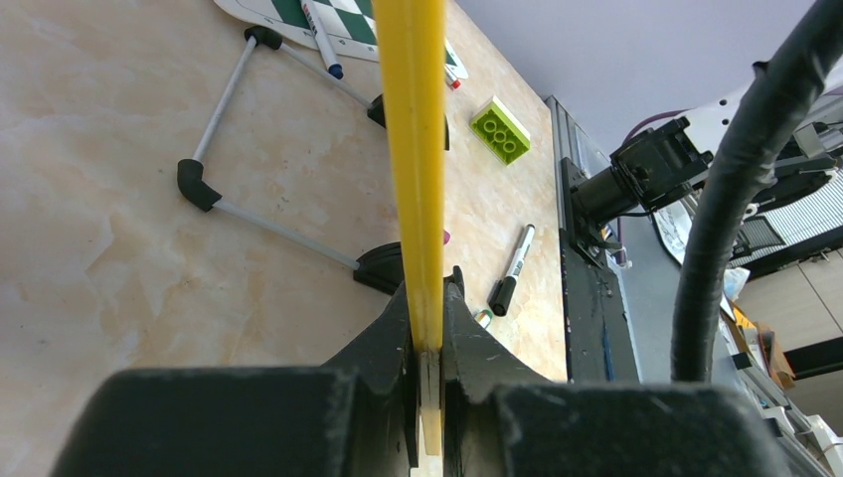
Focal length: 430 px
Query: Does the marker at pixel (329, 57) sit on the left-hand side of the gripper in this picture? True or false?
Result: true
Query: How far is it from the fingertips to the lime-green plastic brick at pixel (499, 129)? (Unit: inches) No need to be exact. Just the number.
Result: 14
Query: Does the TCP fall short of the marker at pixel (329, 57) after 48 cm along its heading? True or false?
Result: false
